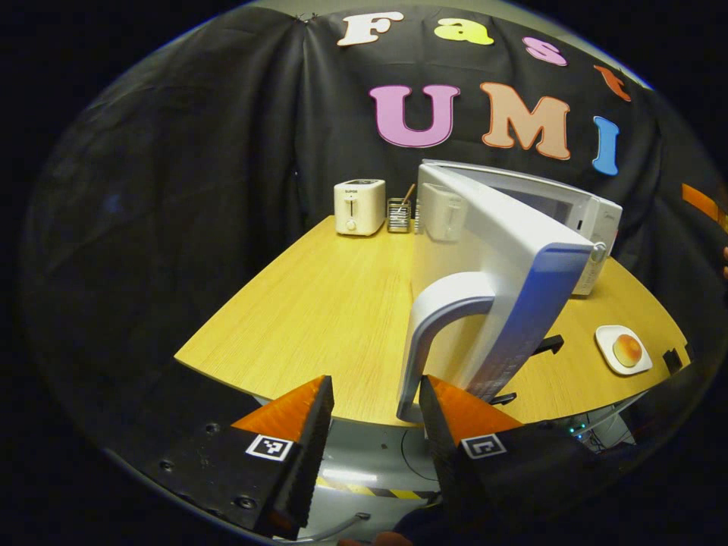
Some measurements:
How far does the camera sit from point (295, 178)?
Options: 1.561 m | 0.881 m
0.881 m
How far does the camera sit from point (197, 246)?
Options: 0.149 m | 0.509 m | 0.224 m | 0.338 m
0.509 m
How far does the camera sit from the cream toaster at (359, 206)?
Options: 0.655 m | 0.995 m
0.655 m
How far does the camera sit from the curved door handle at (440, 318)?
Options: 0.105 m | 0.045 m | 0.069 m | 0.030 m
0.105 m
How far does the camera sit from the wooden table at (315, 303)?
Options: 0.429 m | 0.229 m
0.429 m
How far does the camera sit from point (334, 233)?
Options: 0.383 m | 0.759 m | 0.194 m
0.759 m
